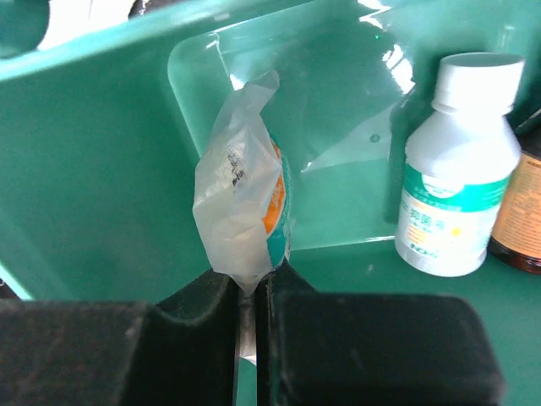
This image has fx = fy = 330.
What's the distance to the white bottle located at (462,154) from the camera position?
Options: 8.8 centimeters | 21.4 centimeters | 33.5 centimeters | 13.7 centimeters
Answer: 13.7 centimeters
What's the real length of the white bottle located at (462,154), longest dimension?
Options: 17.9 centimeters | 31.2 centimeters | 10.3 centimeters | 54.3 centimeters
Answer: 10.3 centimeters
